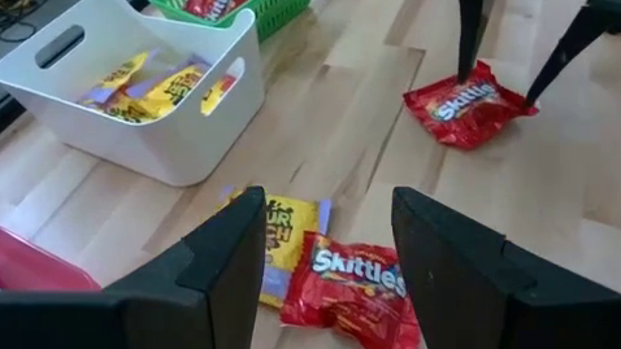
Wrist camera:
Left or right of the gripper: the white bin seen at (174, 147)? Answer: left
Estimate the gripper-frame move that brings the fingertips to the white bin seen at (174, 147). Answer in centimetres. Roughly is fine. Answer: left: 9 centimetres, then down: 5 centimetres, then forward: 17 centimetres
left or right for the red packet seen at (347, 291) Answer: right
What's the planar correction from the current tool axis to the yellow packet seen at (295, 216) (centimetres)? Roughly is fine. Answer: left: 1 centimetre, down: 9 centimetres
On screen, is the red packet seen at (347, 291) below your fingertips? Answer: yes
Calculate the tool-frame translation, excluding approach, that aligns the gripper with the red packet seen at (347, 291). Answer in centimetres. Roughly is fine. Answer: right: 2 centimetres, then down: 11 centimetres
